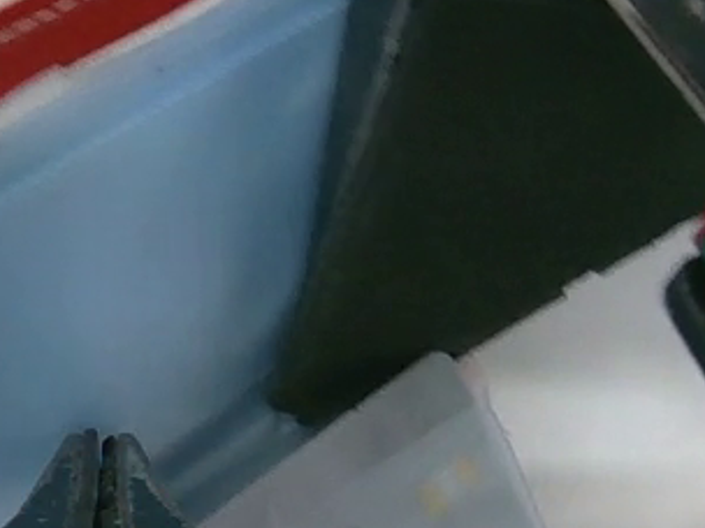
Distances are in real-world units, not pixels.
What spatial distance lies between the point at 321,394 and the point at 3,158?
6.6cm

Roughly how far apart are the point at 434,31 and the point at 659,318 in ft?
0.373

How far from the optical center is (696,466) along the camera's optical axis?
0.804 ft

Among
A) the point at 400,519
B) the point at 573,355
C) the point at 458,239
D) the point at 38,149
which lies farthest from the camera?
the point at 573,355

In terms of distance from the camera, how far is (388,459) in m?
0.166

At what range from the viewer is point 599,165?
0.148m

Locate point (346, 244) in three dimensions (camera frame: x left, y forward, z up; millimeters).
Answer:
(1, 146, 3)

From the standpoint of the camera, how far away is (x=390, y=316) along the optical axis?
0.157 meters

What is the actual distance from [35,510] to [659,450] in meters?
0.166

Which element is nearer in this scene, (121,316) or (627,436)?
(121,316)

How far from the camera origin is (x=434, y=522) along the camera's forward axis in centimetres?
17.5

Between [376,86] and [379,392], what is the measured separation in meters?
0.052

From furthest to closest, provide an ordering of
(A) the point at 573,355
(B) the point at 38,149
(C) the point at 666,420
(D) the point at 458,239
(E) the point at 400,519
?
(C) the point at 666,420, (A) the point at 573,355, (E) the point at 400,519, (D) the point at 458,239, (B) the point at 38,149

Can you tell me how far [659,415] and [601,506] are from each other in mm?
23

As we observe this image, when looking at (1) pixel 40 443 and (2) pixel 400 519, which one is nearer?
(1) pixel 40 443

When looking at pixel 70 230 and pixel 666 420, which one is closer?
pixel 70 230

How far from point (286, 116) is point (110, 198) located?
2.8cm

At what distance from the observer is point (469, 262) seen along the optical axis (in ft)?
0.505

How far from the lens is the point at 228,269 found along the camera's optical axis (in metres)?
0.151

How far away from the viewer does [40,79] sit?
0.132 meters

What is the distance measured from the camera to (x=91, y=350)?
0.466 ft

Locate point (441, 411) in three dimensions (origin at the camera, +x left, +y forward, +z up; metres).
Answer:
(-0.014, 0.168, -0.024)

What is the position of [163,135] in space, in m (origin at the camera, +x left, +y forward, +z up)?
(0.026, 0.137, 0.018)
